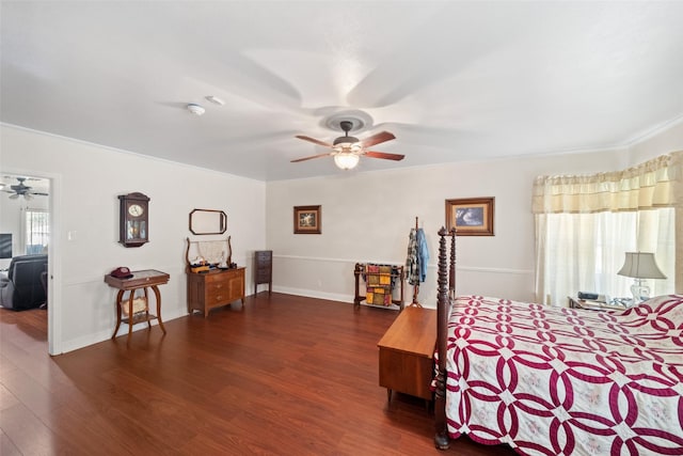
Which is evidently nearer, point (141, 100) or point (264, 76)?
point (264, 76)

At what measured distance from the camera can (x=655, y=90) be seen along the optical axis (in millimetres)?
2014

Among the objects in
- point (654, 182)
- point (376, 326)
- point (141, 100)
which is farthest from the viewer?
point (376, 326)

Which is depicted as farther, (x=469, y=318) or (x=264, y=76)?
(x=469, y=318)

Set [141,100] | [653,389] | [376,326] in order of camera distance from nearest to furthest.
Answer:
[653,389], [141,100], [376,326]

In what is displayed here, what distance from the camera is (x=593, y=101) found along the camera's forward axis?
2.20m

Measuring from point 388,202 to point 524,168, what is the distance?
2.11 metres

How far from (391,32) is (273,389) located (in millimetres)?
2867

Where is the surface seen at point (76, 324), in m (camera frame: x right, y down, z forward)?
(-3.24, 1.17, 3.20)

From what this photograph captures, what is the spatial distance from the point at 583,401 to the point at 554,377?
16cm

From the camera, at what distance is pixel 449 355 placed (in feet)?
6.12

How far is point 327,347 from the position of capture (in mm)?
3252

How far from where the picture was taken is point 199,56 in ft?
5.22

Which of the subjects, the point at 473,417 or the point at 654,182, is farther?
the point at 654,182

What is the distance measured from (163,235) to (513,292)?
5495 millimetres

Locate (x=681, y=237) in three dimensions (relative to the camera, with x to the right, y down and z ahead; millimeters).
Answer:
(3061, 87, 2361)

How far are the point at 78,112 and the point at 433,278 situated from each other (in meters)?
4.92

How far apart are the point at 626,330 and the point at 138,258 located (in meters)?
5.56

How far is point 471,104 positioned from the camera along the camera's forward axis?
2.23m

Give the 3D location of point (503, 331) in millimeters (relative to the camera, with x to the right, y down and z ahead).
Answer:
(1274, 816, 2066)

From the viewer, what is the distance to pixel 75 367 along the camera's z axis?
2.75 m

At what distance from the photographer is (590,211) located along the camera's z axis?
340cm

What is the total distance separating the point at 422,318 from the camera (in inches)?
108
